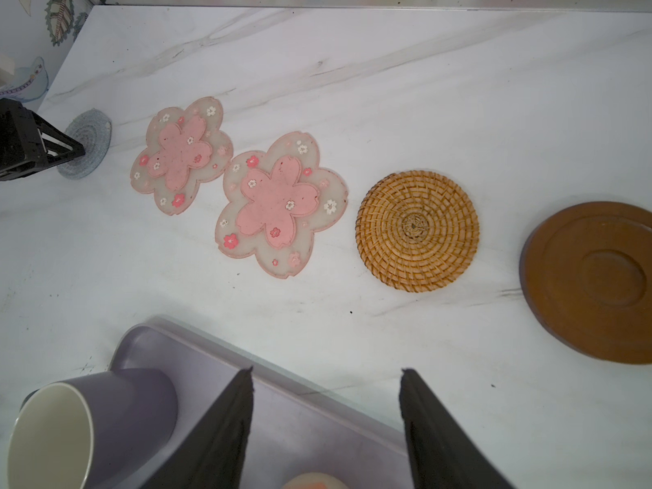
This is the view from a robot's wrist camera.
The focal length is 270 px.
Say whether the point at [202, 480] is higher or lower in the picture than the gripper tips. lower
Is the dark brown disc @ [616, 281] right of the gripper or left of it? right
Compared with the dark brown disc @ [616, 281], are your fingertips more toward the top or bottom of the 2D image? bottom
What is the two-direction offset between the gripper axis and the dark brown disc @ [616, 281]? right: 21.2 cm / down: 3.1 cm
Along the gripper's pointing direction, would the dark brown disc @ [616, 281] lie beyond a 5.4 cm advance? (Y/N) Y
